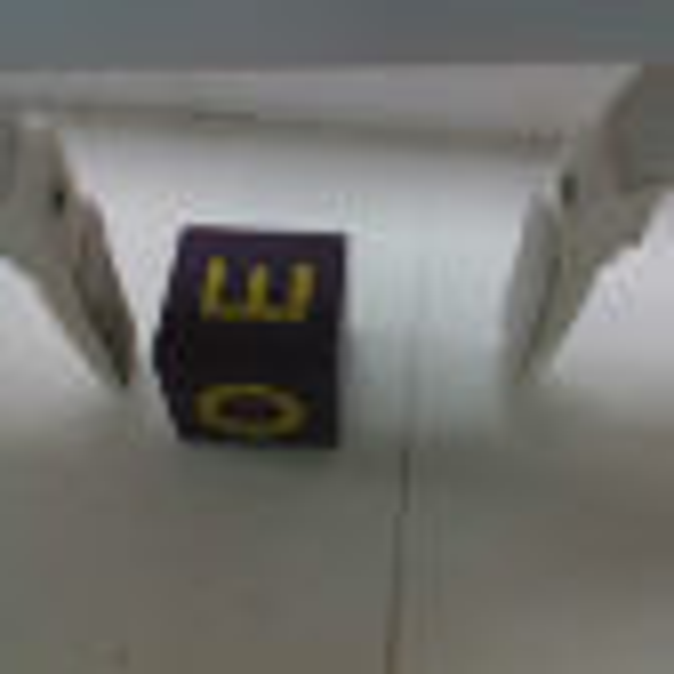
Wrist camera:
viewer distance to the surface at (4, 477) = 17.9cm
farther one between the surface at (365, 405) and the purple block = the surface at (365, 405)
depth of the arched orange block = no arched orange block visible
